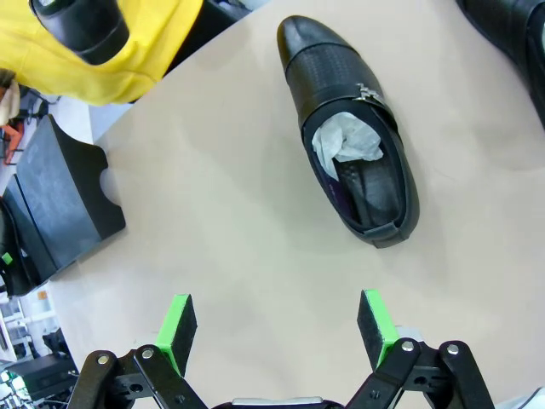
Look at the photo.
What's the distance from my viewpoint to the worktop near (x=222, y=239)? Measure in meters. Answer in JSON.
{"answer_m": 0.408}
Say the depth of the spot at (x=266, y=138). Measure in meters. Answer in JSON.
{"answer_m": 0.371}
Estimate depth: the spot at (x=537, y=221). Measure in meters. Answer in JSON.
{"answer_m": 0.237}
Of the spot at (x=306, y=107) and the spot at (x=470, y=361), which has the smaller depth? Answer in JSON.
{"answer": "spot at (x=470, y=361)"}
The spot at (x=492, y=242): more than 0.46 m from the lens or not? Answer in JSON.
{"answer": false}
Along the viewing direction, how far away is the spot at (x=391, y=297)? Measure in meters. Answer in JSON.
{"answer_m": 0.316}
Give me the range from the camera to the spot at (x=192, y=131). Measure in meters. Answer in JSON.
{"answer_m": 0.420}
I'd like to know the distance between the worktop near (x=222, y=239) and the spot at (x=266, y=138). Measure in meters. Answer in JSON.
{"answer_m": 0.144}
